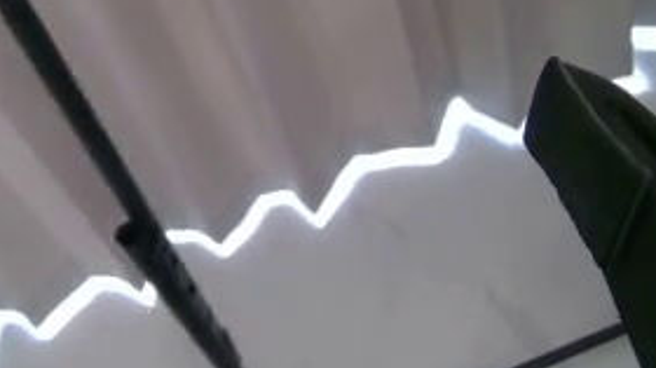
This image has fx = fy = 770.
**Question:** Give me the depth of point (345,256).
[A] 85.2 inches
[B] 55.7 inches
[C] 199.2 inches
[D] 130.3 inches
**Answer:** [B]

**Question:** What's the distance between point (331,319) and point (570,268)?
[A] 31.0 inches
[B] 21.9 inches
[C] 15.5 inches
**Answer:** [C]

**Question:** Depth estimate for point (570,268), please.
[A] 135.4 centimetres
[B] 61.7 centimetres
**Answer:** [A]

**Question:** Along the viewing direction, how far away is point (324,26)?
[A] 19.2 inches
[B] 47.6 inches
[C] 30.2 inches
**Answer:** [B]

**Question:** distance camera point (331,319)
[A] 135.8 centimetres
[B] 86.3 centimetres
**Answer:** [A]

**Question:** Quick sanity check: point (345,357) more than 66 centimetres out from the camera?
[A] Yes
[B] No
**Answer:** [A]

